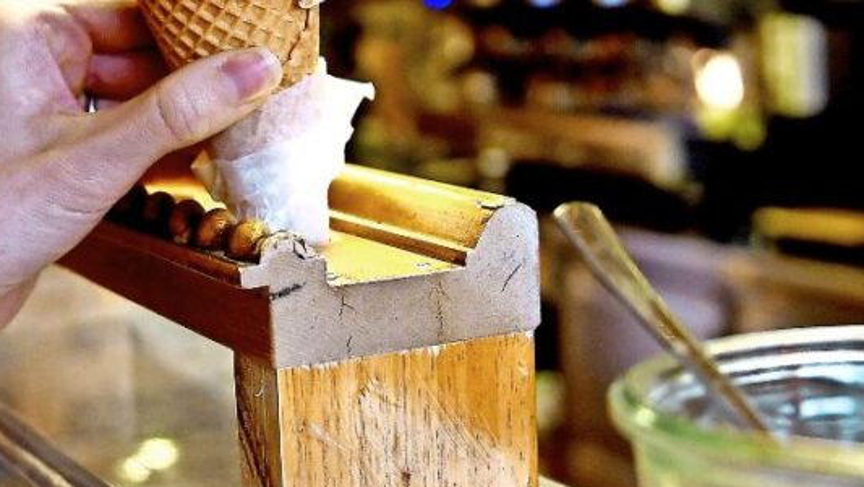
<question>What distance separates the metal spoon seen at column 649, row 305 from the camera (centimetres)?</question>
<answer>Depth: 67.0 centimetres.</answer>
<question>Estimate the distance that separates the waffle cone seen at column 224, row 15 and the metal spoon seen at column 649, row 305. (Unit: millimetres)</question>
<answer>I get 197 millimetres.</answer>
